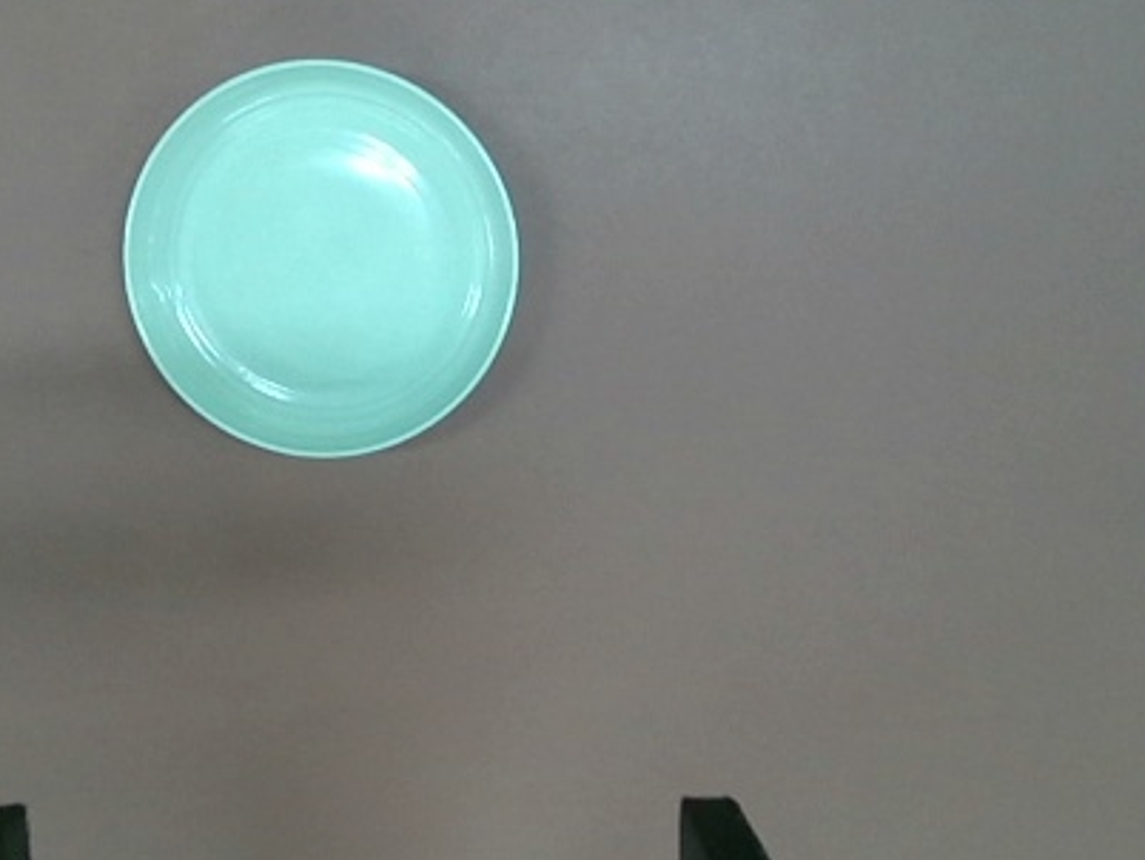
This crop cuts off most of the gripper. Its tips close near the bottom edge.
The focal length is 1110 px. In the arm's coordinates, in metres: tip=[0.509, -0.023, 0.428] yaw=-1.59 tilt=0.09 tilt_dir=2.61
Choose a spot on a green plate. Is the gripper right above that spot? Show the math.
Green plate: at (323, 229)
Spot straight below the gripper: (433, 381)
Gap right in the image ~ -0.057 m
Gap up in the image ~ 0.078 m
Image right, in the arm's axes = (cos(yaw), sin(yaw)) = (cos(-1.59), sin(-1.59)) = (-0.019, -1.000)
Image up, in the arm's axes = (-sin(yaw), cos(yaw)) = (1.000, -0.019)
Move = gap right * image right + gap up * image up = -0.057 * (-0.019, -1.000) + 0.078 * (1.000, -0.019) = (0.079, 0.056) m
Target = tip + move = (0.509, -0.023) + (0.079, 0.056) = (0.588, 0.033) m
Length of the move = sqrt(0.079**2 + 0.056**2) = 0.097 m
Lined up (within 0.02 m)? 0.097 >= 0.02, so no
